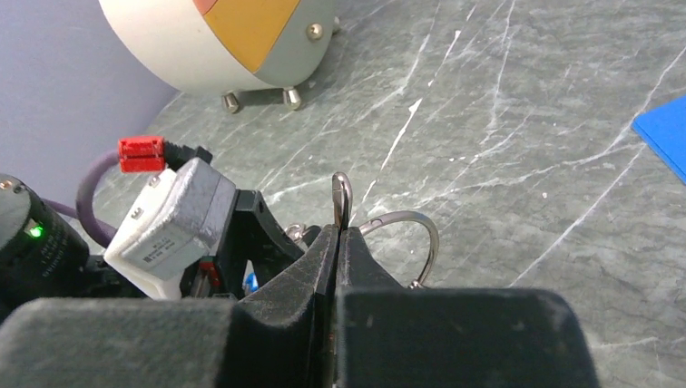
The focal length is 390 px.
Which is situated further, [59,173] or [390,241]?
[59,173]

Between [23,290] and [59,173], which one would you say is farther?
[59,173]

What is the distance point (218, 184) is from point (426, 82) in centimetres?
33.8

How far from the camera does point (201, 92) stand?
54.5 centimetres

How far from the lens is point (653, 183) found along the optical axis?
0.29 metres

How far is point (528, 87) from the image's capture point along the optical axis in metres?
0.38

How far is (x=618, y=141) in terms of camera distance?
31.4 centimetres

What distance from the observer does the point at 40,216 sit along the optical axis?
0.18 m

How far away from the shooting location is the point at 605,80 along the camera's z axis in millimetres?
348

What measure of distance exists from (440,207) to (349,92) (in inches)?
8.70

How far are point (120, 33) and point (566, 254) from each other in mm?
536

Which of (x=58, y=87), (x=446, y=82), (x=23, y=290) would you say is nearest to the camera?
(x=23, y=290)

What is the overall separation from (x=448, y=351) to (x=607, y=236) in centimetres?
31.5

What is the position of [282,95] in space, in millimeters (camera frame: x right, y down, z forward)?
(-87, -143, 573)

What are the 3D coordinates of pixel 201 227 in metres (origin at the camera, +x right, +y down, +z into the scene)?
(-0.058, 0.014, 0.165)

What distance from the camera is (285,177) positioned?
0.48 meters

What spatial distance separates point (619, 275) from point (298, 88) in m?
0.45

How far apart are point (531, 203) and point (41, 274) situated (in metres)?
0.33

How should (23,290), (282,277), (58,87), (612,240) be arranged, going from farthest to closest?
(58,87), (612,240), (23,290), (282,277)

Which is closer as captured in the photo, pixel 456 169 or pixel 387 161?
pixel 456 169

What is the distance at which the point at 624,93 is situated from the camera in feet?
1.09

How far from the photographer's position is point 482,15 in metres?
0.47

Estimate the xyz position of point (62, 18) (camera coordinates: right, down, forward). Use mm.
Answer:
(-429, -268, 606)
